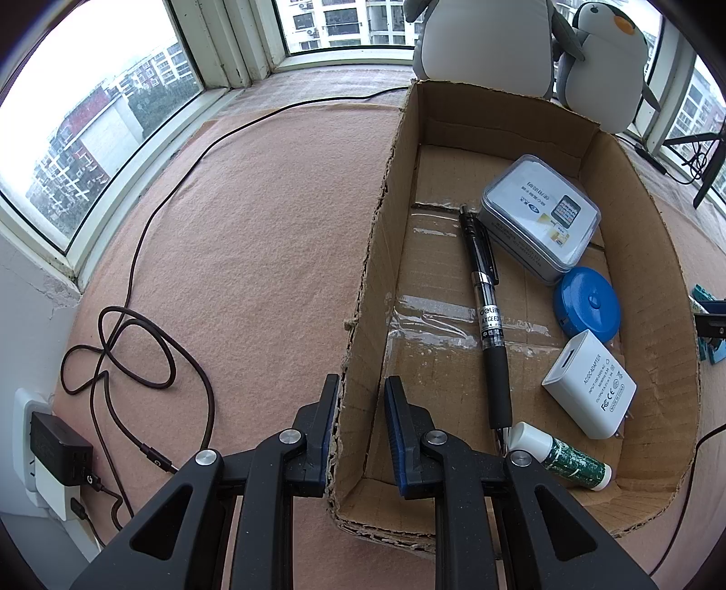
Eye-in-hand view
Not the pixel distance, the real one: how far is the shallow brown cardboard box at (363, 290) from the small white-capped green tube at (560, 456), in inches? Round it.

About 5 inches apart.

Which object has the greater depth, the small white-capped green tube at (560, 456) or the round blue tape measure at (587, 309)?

That's the round blue tape measure.

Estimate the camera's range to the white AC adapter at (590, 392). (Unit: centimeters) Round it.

It's roughly 10 centimeters from the lens.

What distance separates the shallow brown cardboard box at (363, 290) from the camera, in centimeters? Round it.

It's about 9 centimeters away.

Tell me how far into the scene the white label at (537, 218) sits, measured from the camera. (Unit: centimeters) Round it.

14 centimeters, roughly.

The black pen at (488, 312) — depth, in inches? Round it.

That's 5 inches.

